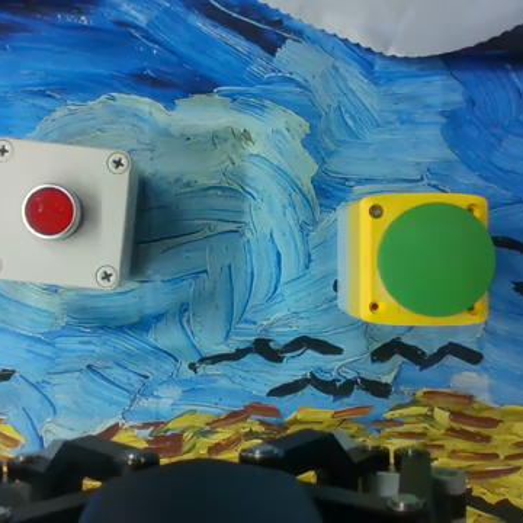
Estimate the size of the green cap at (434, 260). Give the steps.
Physical size ≈ 6.0 cm
Edges: (378, 260), (494, 260)
Size in the image = 494 − 378 = 116 px
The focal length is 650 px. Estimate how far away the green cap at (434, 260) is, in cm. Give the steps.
Depth = focal length × physical size ÷ size in the image = 650 × 6.0 ÷ 116 = 33.6 cm
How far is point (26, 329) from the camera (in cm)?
42.1
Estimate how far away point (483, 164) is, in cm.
42.8
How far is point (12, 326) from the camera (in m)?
0.421
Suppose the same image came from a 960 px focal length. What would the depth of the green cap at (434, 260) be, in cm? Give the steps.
Depth = focal length × physical size ÷ size in the image = 960 × 6.0 ÷ 116 = 49.7 cm
